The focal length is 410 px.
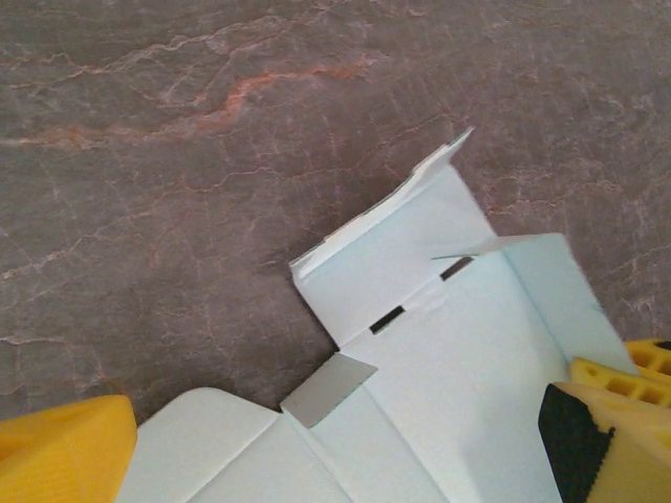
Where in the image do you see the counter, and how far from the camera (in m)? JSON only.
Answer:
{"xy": [157, 157], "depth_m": 0.186}

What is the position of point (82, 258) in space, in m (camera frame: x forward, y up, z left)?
(0.172, -0.002, 0.104)

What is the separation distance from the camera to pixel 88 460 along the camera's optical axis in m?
0.079

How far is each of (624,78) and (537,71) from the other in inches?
3.56

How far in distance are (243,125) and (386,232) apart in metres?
0.091

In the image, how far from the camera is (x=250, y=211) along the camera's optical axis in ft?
0.653

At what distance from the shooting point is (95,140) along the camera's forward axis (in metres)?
0.177

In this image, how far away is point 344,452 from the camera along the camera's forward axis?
8.07 inches

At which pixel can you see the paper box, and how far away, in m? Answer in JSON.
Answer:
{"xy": [461, 356], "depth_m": 0.230}

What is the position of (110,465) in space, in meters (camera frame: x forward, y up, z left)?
(0.086, -0.045, 0.046)

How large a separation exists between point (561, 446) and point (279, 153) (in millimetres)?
168

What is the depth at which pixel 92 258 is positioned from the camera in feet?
0.567

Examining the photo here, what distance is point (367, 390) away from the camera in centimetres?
21.1

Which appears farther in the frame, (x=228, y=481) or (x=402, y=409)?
(x=402, y=409)

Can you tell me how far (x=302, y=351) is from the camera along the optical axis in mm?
203

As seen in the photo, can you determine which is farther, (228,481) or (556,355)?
(556,355)

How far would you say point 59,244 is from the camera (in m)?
0.169

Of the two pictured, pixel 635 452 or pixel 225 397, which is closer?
pixel 635 452

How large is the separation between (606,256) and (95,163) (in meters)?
0.319
